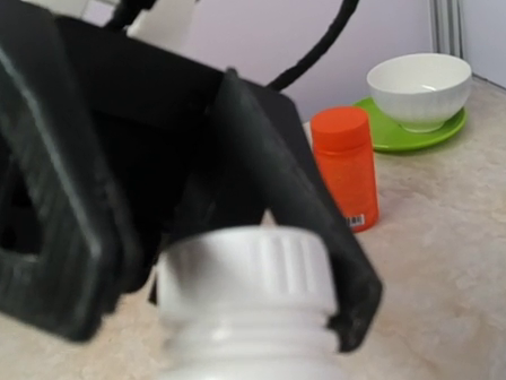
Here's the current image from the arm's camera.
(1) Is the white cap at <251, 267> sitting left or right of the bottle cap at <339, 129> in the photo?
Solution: Left.
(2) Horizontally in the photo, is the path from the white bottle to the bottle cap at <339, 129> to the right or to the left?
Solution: Right.
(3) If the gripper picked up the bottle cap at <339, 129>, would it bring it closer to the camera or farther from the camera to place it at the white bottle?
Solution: Closer.
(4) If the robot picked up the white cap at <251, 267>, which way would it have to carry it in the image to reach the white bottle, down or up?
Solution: Down.
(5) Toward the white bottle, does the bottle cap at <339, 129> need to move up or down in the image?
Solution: Down.
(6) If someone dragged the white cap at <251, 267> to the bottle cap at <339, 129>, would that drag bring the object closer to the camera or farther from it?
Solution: Farther.
